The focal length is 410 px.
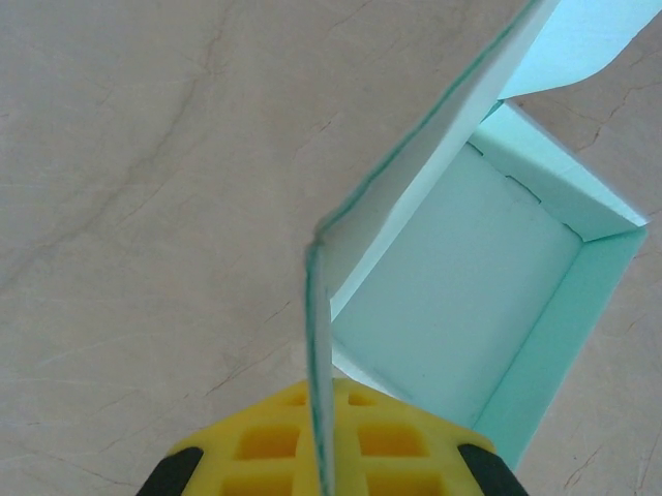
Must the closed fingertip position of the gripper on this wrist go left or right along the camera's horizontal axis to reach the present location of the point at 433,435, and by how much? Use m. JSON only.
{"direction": "right", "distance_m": 0.017}

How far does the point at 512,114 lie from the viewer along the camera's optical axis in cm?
20.1

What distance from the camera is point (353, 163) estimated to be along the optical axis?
231 mm

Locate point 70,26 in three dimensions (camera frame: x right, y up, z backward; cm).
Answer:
(-13.9, 12.2, -22.0)

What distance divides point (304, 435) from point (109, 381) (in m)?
0.166

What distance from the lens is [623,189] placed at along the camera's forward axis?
25.4 cm

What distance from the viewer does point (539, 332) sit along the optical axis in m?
0.223

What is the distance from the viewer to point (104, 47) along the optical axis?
221 mm

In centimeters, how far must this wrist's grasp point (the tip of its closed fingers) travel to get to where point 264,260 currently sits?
13.0

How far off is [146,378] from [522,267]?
211mm

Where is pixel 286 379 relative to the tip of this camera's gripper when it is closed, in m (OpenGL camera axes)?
(-0.021, -0.031, -0.114)

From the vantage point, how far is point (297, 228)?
220mm

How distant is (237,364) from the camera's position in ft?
0.672

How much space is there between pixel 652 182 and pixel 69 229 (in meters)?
0.345

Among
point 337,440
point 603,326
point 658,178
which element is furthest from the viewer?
point 658,178

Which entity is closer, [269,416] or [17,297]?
[269,416]

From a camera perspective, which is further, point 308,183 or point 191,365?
point 308,183

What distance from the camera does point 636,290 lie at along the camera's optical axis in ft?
0.801

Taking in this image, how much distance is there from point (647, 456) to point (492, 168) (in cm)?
18.5

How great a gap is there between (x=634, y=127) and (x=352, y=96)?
189 mm

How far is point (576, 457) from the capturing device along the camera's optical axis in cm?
22.2

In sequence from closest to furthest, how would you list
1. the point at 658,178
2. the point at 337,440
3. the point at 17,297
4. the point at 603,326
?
the point at 337,440
the point at 17,297
the point at 603,326
the point at 658,178

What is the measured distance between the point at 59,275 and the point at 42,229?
0.025 metres

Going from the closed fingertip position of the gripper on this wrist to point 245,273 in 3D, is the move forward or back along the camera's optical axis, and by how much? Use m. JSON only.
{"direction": "forward", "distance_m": 0.120}

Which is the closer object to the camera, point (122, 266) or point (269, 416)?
point (269, 416)

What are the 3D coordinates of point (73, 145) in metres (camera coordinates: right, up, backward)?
(-0.131, 0.055, -0.210)

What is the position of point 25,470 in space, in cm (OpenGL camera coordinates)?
(-13.7, -10.1, -18.4)
